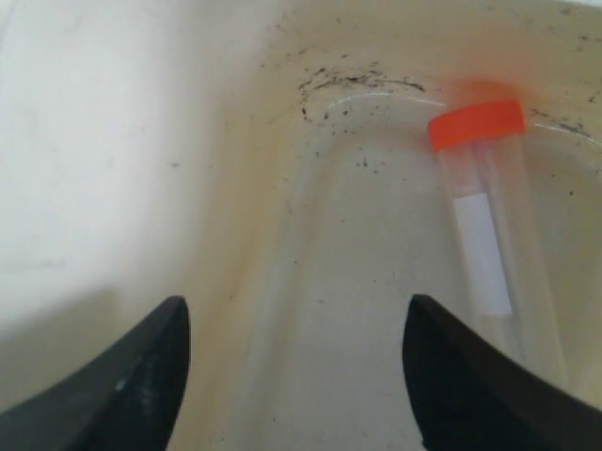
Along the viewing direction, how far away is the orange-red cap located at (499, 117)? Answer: 0.178 meters.
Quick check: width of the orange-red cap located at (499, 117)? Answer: 0.013 meters.
